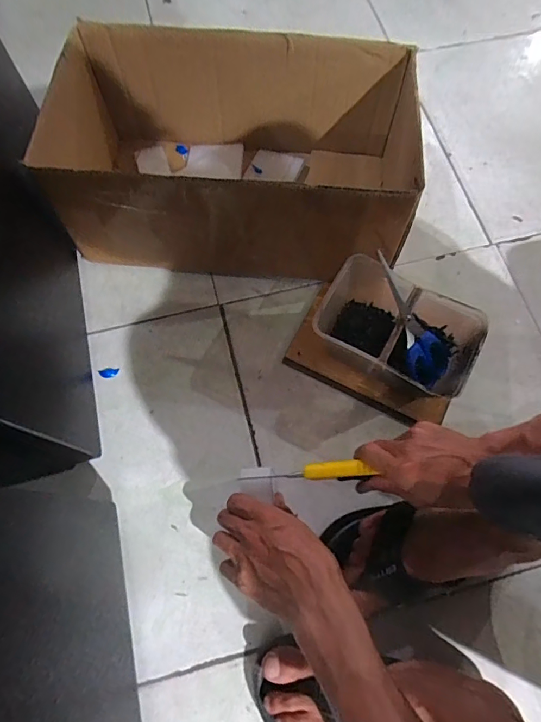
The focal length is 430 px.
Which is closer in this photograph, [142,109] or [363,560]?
[363,560]

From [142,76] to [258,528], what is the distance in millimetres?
581

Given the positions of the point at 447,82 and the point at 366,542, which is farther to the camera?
the point at 447,82

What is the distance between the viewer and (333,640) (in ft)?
1.07

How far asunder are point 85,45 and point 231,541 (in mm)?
605

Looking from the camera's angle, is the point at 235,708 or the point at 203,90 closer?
the point at 235,708

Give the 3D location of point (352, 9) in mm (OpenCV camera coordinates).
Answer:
(153, -655, 808)

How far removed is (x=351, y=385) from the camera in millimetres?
539

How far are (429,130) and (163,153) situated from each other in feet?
1.35

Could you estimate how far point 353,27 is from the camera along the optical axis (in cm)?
82.8

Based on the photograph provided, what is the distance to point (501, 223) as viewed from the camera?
0.62 meters

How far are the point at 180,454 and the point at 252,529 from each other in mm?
158

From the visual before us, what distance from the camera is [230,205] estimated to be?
1.524 feet

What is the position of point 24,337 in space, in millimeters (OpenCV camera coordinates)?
(-296, -28, 520)

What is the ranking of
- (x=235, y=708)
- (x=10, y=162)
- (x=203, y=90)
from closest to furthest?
(x=235, y=708) → (x=10, y=162) → (x=203, y=90)

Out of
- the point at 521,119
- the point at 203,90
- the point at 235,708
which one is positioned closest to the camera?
the point at 235,708

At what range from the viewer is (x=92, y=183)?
0.45 metres

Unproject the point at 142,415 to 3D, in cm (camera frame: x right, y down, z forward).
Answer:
(-15.7, 6.6, 53.0)

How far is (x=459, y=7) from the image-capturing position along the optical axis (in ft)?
2.70

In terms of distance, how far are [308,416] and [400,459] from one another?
0.16m

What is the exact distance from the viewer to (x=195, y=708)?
43.0 centimetres

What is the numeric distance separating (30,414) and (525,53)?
945 mm

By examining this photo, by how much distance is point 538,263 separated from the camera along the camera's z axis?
0.60 meters
